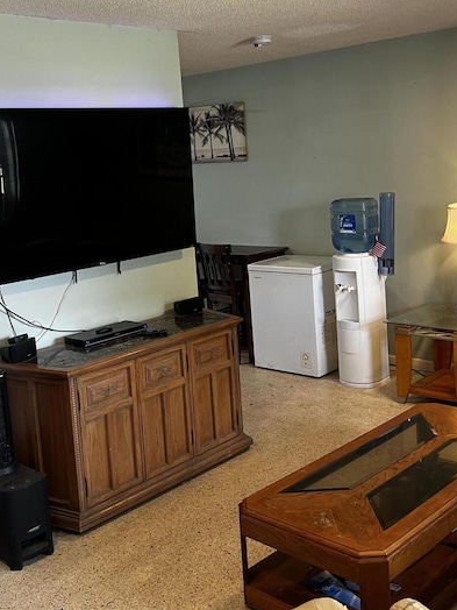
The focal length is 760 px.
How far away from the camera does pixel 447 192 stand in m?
5.25

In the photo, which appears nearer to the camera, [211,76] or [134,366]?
[134,366]

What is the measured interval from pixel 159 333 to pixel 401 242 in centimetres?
240

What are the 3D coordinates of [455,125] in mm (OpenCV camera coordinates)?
(1531, -1214, 5117)

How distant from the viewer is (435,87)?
5.15 metres

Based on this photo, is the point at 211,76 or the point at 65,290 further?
the point at 211,76

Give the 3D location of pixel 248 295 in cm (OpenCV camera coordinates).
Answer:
(15, -8, 598)

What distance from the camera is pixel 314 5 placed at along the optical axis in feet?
12.6

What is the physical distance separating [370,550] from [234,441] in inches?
73.9

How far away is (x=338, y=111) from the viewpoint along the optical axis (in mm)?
5674

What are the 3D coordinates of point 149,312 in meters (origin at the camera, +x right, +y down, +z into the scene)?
(-0.45, 0.04, 4.33)

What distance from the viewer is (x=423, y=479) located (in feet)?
9.41

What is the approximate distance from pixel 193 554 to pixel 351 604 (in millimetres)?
813

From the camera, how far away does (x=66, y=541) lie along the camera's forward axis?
341 centimetres

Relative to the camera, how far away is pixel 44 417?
3458 millimetres

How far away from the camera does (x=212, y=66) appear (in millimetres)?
6017

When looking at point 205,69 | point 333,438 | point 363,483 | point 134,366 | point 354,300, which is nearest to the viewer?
point 363,483

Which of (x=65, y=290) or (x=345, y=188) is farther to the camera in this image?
(x=345, y=188)

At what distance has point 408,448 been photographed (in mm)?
3157

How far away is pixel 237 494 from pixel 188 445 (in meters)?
0.37

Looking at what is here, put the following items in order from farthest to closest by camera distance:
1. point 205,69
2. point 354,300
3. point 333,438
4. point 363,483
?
point 205,69 > point 354,300 > point 333,438 > point 363,483

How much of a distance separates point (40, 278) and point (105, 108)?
0.92 meters

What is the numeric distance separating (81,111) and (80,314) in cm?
105
